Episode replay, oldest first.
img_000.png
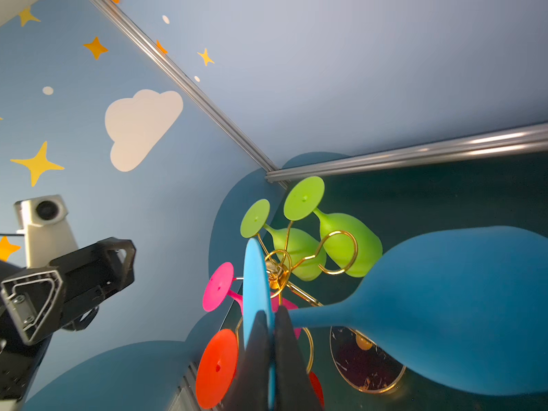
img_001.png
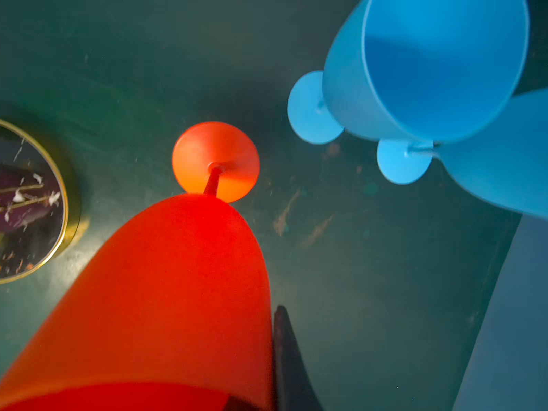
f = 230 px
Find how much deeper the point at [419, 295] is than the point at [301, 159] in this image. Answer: about 7.0 cm
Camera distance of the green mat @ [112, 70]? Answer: about 21.9 cm
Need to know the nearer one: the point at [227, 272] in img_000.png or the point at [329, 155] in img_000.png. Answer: the point at [227, 272] in img_000.png
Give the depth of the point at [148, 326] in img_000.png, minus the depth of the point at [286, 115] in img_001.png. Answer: 49.7 cm
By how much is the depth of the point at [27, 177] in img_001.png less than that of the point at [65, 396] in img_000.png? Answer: 42.4 cm
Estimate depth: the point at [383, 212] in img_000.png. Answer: about 61.1 cm
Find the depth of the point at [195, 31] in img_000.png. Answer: about 57.9 cm
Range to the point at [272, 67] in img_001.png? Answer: about 24.3 cm
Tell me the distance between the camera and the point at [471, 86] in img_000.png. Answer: about 42.0 cm
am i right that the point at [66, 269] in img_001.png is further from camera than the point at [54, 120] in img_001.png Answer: yes
